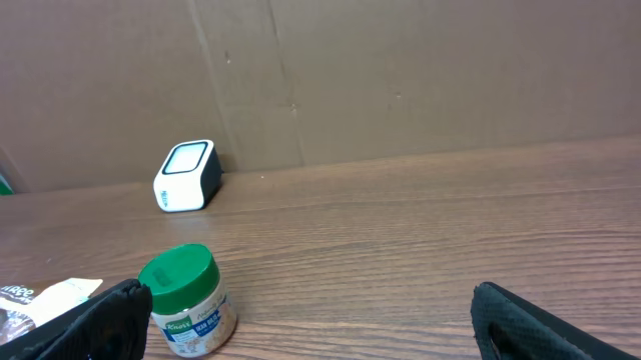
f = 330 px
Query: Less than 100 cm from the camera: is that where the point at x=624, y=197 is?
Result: Yes.
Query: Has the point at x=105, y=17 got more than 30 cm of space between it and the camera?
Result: Yes.
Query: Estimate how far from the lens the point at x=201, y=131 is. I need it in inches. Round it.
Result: 26 in.
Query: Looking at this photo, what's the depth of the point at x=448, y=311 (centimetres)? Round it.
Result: 29 cm.
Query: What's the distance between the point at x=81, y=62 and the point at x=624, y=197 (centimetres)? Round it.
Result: 92 cm.
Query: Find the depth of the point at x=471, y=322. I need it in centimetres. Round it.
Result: 28 cm.
